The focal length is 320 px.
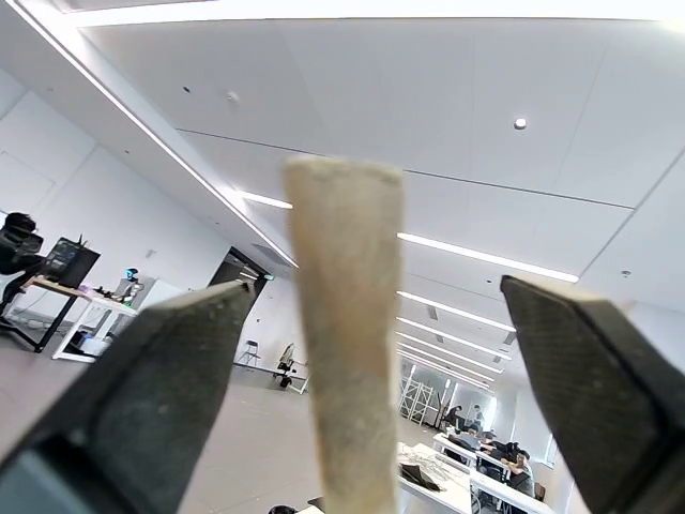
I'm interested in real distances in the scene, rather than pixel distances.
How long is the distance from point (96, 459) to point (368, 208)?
0.221 feet

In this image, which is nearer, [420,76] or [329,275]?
[329,275]

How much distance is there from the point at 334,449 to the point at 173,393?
5.1cm

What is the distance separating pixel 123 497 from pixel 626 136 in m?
2.327

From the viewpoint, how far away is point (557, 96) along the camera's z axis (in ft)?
5.441

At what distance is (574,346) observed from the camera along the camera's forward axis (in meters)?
0.068

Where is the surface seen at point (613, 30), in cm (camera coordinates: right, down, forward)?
(108.1, -102.2, 132.6)

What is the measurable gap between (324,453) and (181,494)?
4.0 cm

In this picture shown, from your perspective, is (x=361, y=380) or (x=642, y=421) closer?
(x=642, y=421)

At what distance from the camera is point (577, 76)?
154.4cm

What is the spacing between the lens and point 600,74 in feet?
4.900

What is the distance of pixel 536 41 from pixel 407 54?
62.9 cm

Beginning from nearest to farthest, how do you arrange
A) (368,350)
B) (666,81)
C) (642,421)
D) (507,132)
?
(642,421) → (368,350) → (666,81) → (507,132)

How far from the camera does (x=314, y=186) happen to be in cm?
7.9

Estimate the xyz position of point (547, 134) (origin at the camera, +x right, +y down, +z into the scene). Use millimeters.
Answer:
(1099, -803, 1862)

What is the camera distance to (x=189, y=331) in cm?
6.6

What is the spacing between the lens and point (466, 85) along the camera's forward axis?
5.861 ft

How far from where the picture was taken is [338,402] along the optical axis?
0.276 feet

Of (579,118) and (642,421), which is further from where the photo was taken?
(579,118)

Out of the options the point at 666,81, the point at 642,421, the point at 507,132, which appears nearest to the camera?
the point at 642,421

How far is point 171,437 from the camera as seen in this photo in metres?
0.061

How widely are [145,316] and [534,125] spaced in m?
2.239

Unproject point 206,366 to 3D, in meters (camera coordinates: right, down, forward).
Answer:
(-0.032, 0.020, 0.069)
